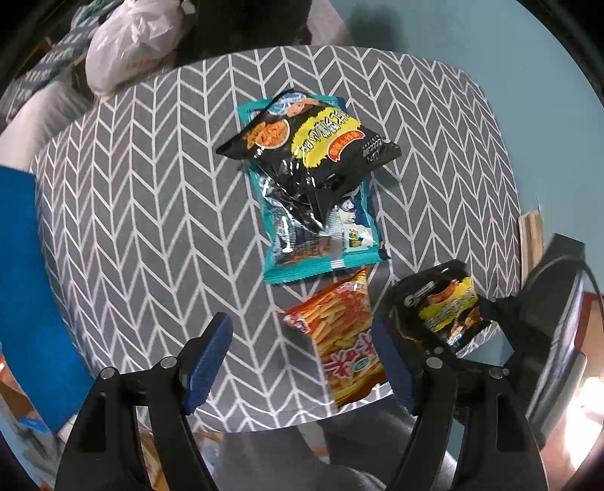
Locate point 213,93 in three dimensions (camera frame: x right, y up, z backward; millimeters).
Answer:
(-82, 151, -165)

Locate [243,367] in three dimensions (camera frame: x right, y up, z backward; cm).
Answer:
(-5.1, -9.9, -18.4)

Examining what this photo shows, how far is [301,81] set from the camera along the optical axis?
0.175 meters

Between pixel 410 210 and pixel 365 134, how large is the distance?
0.304ft

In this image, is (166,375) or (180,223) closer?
(166,375)

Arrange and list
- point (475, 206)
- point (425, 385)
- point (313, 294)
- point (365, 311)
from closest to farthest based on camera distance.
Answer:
point (425, 385) → point (365, 311) → point (313, 294) → point (475, 206)

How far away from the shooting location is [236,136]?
0.489 ft

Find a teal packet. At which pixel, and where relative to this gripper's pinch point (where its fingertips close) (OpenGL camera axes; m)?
[321, 249], offset (0.014, 0.039, -0.033)

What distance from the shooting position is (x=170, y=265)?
0.171 metres

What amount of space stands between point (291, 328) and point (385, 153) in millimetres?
154

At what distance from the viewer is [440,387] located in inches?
2.20

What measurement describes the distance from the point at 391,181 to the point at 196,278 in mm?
190

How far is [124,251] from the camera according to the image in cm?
16.4

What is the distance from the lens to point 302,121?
0.138 m

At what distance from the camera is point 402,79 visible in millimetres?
188

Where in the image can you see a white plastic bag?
[132,45]

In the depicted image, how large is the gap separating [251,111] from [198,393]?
19.3 cm

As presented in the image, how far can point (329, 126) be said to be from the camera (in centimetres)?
13.7

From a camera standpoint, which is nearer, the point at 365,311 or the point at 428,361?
the point at 428,361

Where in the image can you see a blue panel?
[26,283]
